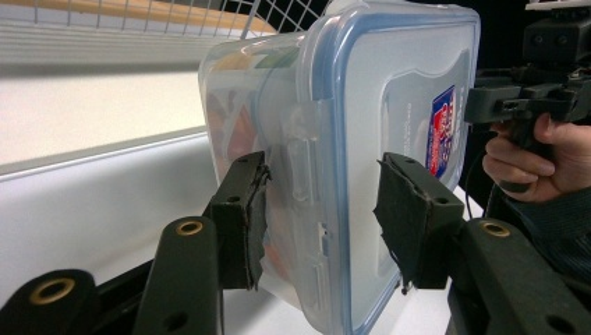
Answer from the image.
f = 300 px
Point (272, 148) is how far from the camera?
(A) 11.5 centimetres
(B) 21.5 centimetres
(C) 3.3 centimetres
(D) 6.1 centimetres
A
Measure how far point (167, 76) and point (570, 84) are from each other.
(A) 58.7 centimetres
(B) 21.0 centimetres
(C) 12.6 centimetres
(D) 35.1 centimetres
D
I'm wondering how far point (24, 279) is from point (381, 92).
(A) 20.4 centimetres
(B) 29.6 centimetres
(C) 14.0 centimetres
A
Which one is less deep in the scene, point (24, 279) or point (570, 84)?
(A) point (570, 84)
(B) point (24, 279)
B
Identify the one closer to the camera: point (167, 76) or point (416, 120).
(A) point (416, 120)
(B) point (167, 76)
A
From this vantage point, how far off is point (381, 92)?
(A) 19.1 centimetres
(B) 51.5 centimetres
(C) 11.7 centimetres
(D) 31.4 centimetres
C
